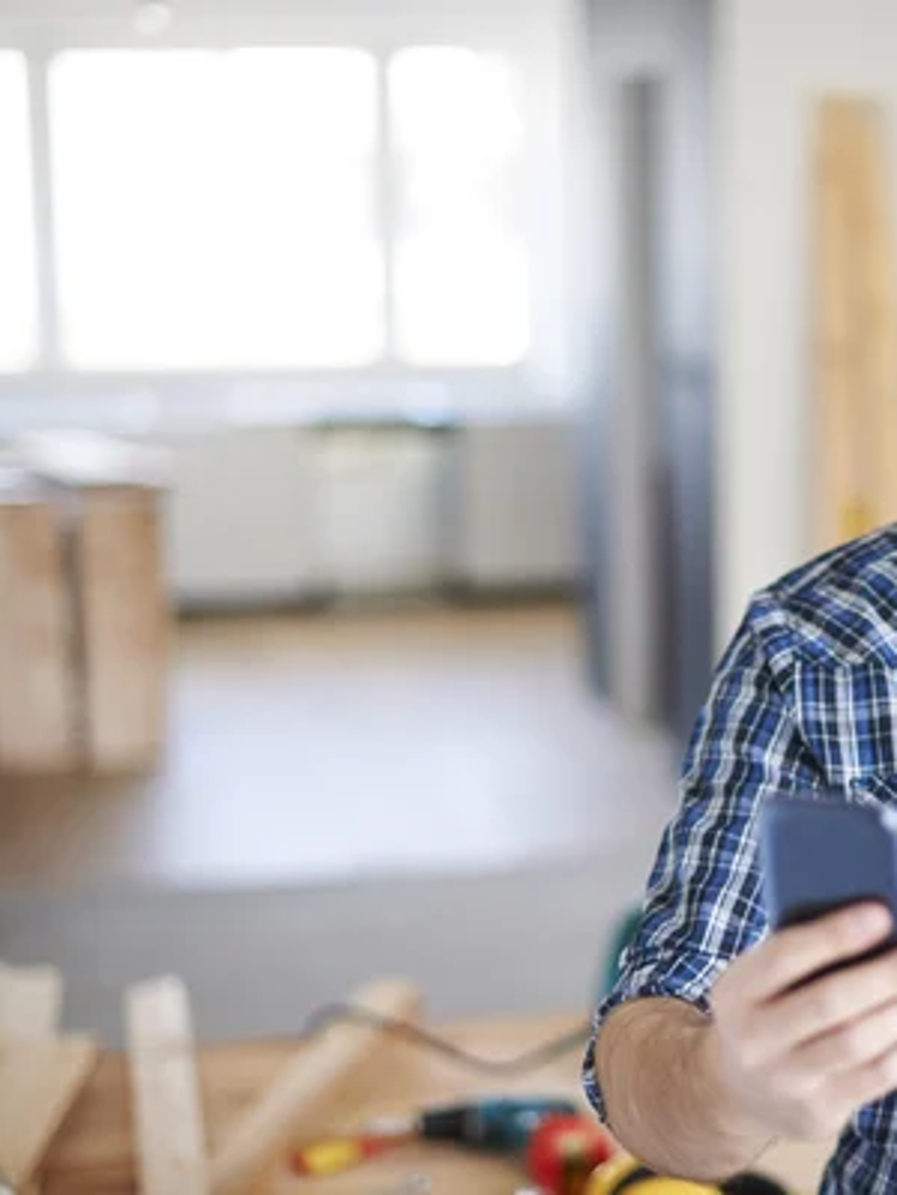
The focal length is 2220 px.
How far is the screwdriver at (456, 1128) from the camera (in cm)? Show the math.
Edge pixels: (293, 1167), (577, 1107)
Real size parallel to the image plane: about 29.8 cm
Apparent size = sqrt((577 - 293)^2 + (1167 - 1107)^2) = 290 px
Distance from the camera = focal length * real size / apparent size = 2220 * 29.8 / 290 = 228.1 cm
